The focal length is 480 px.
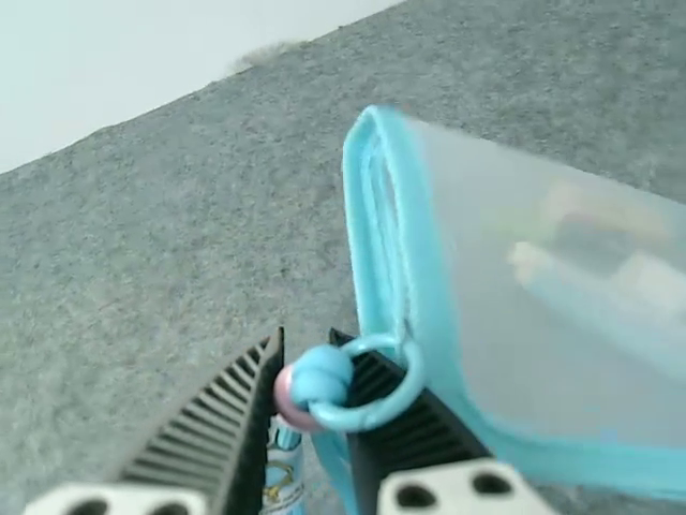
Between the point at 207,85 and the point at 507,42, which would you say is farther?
the point at 207,85

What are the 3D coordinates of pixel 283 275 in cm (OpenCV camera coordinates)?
(-3.4, 0.8, 28.3)

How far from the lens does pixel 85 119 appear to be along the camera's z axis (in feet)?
1.279

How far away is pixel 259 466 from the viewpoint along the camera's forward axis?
0.095 m

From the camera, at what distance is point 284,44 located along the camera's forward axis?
387 mm

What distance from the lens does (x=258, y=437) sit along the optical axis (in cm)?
9.5

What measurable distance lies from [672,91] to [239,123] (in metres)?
0.274

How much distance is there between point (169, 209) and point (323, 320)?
14.5 centimetres

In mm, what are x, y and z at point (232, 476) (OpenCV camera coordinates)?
(-18, 35, 79)

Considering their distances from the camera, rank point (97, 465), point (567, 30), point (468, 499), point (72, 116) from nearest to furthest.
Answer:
point (468, 499)
point (97, 465)
point (567, 30)
point (72, 116)

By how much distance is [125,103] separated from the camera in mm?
388

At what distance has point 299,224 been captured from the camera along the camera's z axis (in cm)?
29.7

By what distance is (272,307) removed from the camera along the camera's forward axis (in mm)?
274

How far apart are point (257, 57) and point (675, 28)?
0.938 feet

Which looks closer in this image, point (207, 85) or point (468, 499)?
point (468, 499)

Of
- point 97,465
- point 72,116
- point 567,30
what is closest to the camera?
point 97,465

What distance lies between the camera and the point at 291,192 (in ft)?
1.020

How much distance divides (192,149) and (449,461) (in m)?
0.324

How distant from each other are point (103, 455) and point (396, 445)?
0.226 meters

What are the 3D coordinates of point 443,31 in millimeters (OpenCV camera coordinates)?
(72, -162, 344)

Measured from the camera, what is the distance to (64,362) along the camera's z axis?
0.951ft

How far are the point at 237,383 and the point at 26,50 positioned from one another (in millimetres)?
350

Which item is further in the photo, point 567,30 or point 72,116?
point 72,116
